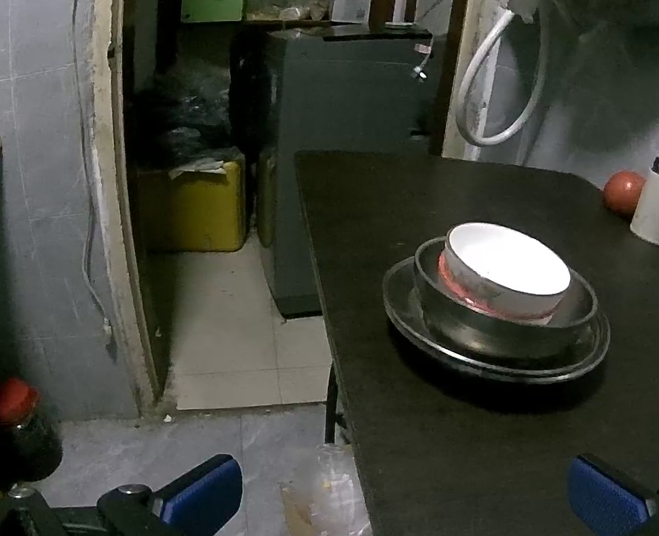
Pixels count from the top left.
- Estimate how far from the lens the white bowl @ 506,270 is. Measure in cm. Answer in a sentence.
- From the look of it, the white bowl @ 506,270 is 30.6 cm from the camera.
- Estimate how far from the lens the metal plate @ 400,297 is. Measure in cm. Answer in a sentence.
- From the look of it, the metal plate @ 400,297 is 33.7 cm from the camera.
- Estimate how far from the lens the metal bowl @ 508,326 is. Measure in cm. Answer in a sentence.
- From the look of it, the metal bowl @ 508,326 is 28.8 cm from the camera.
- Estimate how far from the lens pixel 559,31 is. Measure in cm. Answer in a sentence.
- From the look of it, pixel 559,31 is 78.3 cm from the camera.
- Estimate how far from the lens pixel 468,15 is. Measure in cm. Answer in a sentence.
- From the look of it, pixel 468,15 is 90.5 cm from the camera.
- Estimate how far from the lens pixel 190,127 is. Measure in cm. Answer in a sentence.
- From the look of it, pixel 190,127 is 175.2 cm from the camera.
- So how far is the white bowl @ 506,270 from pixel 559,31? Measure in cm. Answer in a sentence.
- Measured in 3D, the distance from the white bowl @ 506,270 to pixel 559,31 is 71.2 cm.
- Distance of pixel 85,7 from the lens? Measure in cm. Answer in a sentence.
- The distance from the camera to pixel 85,7 comes out to 76.9 cm.
